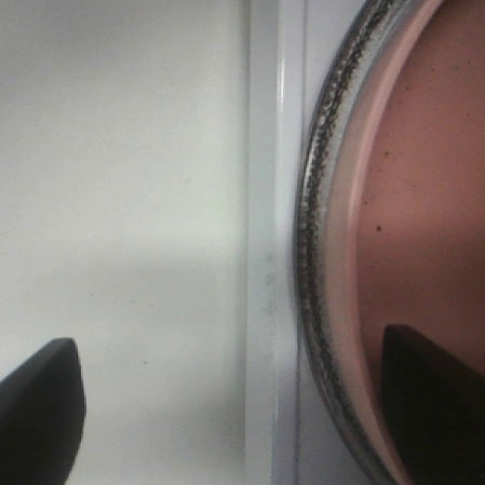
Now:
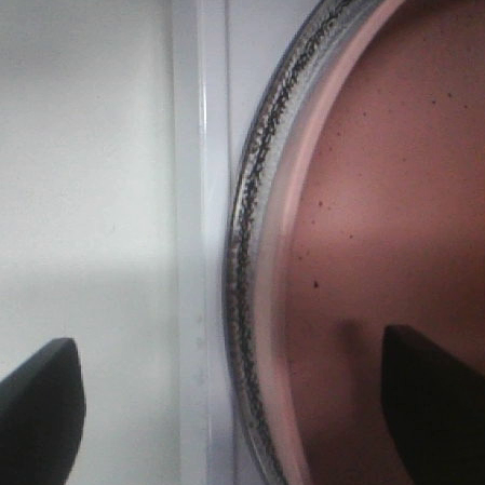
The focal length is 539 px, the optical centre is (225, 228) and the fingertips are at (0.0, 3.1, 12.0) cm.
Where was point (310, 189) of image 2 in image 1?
[380, 143]
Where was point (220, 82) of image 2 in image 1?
[298, 39]
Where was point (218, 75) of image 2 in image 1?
[296, 32]
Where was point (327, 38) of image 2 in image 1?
out of view
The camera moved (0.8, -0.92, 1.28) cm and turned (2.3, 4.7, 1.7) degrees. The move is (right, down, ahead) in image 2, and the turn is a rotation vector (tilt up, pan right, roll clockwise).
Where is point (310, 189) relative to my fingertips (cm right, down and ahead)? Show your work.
In image 1: (380, 143)
Lens distortion: small
Corrected for the turn = (380, 143) rotated by (-2.3, -4.7, -1.7) degrees = (330, 163)
Parallax in y = 163 - 189 = -26 px
Pixels from centre = 163 - 228 = -65 px
Depth = (focal length * move down - pixels from centre * move ahead) / parallax = (539 * (-0.92) - (-65) * 1.28) / (-26) = (-495.88 - (-83.2)) / (-26) = -412.68 / (-26) = 15.9 cm
Right of the camera = (x - centre x) * depth / focal length = (310 - 225) * 15.9 / 539 = 2.5 cm
Down from the camera = (y - centre y) * depth / focal length = (189 - 228) * 15.9 / 539 = -1.2 cm
From the fingertips = (right, down, depth) - fingertips = (2.5, -1.2, 15.9) - (0.0, 3.1, 12.0) = (2.5, -4.3, 3.9) cm
Between the fingers? no
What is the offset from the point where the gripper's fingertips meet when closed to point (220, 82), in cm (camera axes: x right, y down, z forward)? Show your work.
In image 1: (298, 39)
Lens distortion: small
Corrected for the turn = (298, 39) rotated by (-2.3, -4.7, -1.7) degrees = (248, 63)
Parallax in x = 248 - 220 = 28 px
Pixels from centre = 248 - 225 = 23 px
Depth = (focal length * move right - pixels from centre * move ahead) / parallax = (539 * 0.8 - 23 * 1.28) / 28 = (431.2 - 29.44) / 28 = 401.76 / 28 = 14.3 cm
Right of the camera = (x - centre x) * depth / focal length = (220 - 225) * 14.3 / 539 = -0.1 cm
Down from the camera = (y - centre y) * depth / focal length = (82 - 228) * 14.3 / 539 = -3.9 cm
From the fingertips = (right, down, depth) - fingertips = (-0.1, -3.9, 14.3) - (0.0, 3.1, 12.0) = (-0.1, -7.0, 2.3) cm
Between the fingers? no
